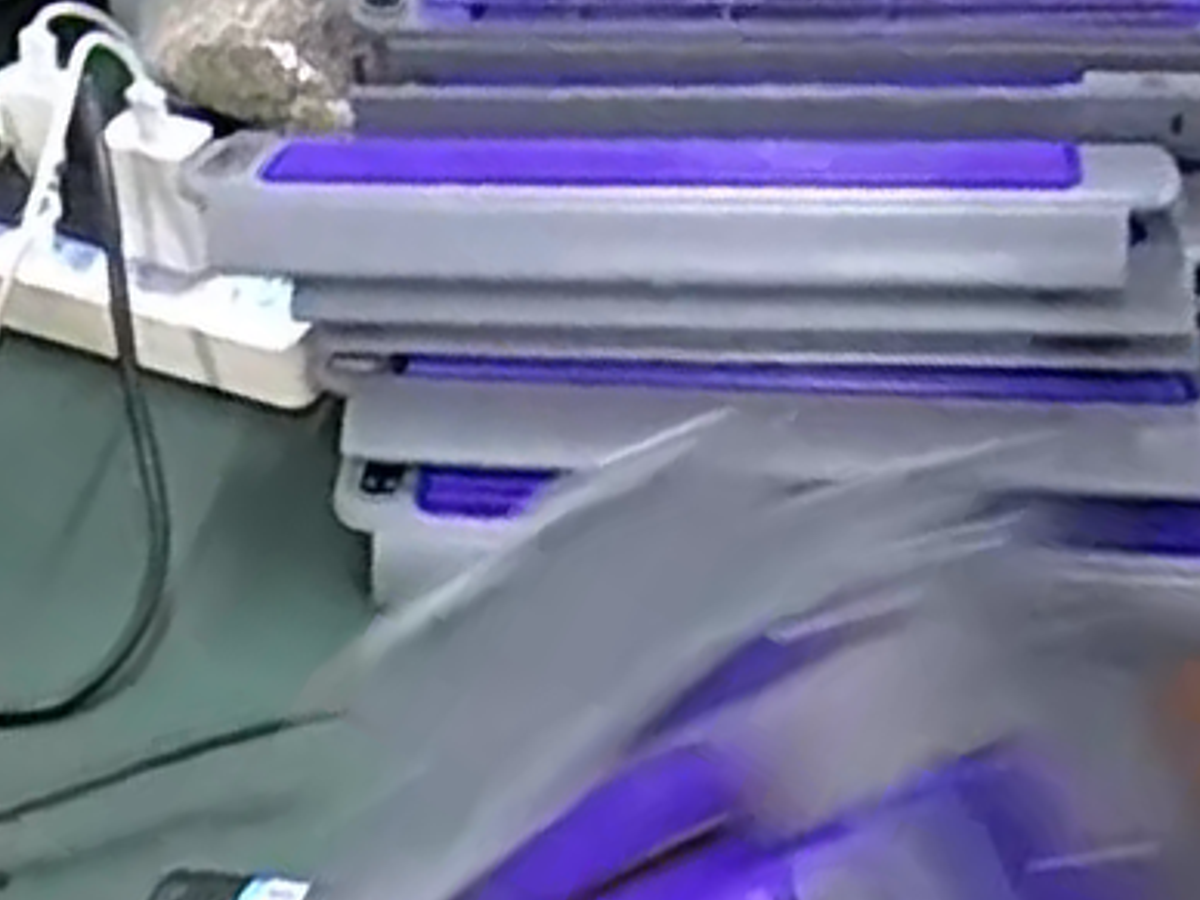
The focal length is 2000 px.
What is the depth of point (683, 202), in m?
0.602
